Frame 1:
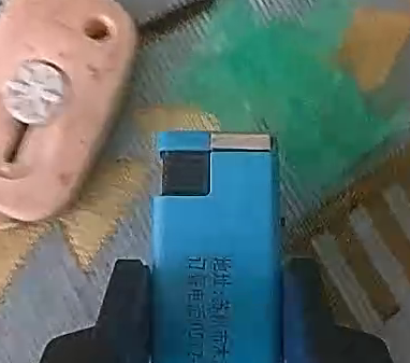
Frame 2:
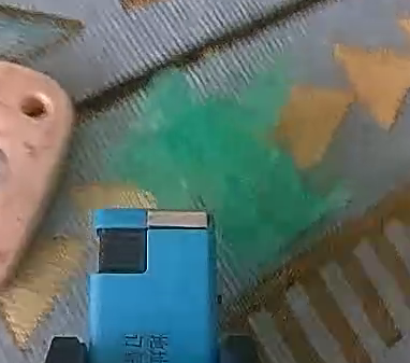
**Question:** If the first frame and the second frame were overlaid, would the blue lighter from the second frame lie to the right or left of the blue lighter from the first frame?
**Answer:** Left.

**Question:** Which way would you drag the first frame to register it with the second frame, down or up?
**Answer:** Down.

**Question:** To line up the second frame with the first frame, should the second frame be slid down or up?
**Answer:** Up.

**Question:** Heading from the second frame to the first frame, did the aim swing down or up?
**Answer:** Down.

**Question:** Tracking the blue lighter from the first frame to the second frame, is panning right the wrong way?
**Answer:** Yes.

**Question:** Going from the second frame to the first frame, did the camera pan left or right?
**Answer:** Left.

